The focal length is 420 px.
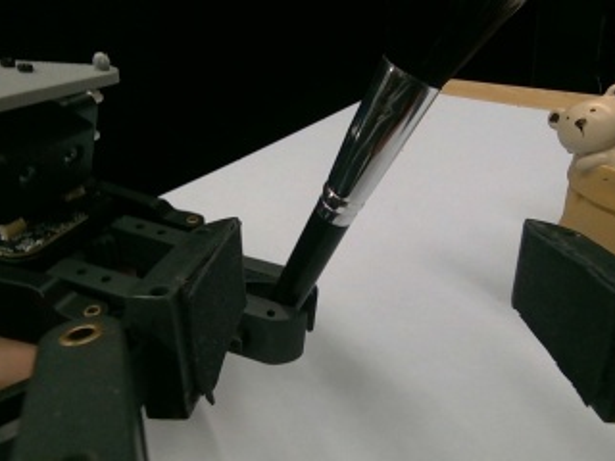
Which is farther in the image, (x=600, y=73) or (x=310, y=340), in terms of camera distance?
(x=600, y=73)

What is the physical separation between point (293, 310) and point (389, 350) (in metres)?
0.10

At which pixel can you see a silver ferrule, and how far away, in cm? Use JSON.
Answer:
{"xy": [373, 131], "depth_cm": 10.2}

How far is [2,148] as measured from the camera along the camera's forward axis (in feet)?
0.45

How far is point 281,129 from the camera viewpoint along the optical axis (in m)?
1.24

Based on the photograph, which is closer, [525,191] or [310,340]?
[310,340]

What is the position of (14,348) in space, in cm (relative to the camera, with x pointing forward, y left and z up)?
(15.1, 9.9, -4.0)

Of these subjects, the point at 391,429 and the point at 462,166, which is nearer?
the point at 391,429

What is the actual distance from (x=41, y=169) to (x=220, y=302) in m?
0.10

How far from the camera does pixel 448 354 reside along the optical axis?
0.677 feet

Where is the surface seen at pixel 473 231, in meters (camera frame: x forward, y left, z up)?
(0.280, -0.115, -0.001)

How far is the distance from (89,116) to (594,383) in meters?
0.19

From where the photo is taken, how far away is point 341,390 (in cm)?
20.8

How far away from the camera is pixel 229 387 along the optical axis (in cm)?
23.0

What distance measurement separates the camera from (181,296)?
73 mm

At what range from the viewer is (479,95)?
1.728 feet

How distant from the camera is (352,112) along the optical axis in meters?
0.54
